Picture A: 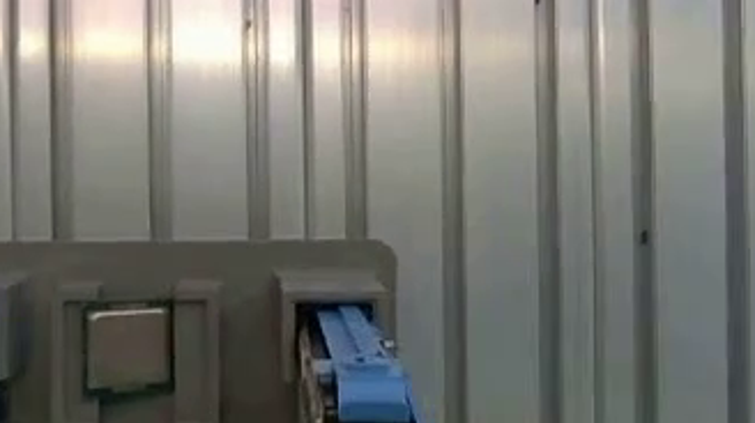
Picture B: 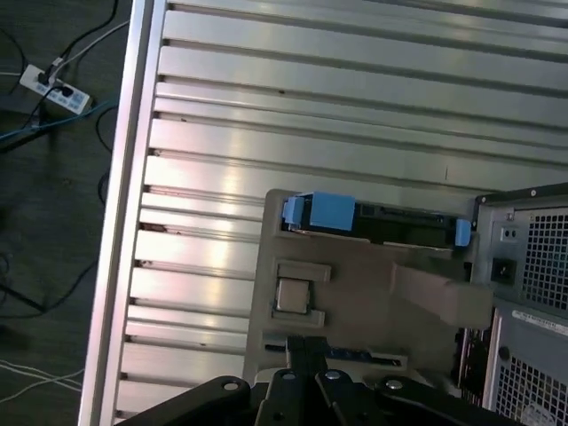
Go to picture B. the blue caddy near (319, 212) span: 116 mm
